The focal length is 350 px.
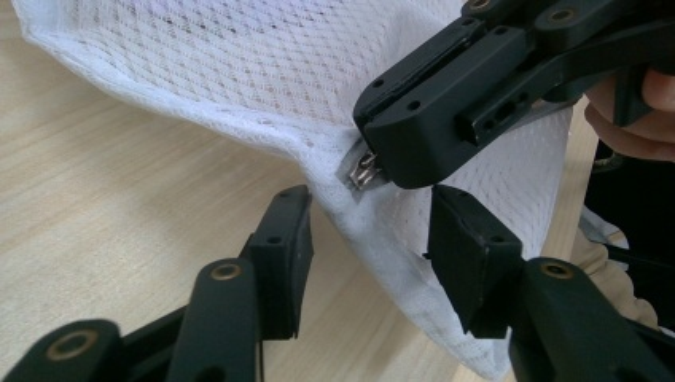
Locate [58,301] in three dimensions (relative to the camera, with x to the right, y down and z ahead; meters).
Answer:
(-0.082, 0.032, 0.100)

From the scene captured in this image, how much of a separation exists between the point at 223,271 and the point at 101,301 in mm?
65

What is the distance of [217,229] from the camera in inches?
5.14

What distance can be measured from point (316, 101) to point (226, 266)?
0.12 metres

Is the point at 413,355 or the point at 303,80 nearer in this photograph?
the point at 413,355

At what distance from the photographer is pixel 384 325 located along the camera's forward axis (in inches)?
5.84

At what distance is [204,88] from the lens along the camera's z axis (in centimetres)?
14.5

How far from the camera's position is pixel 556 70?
0.08 meters

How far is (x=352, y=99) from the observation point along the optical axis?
0.18 meters

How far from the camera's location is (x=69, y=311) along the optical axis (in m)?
0.10

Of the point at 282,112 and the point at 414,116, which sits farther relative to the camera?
the point at 282,112

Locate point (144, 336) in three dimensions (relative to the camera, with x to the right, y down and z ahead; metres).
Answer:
(-0.034, 0.026, 0.061)

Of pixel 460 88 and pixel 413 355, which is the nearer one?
pixel 460 88

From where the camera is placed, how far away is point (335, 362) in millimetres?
132

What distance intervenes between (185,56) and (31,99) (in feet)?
0.18

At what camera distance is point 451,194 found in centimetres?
9.3

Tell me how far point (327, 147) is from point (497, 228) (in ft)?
0.15
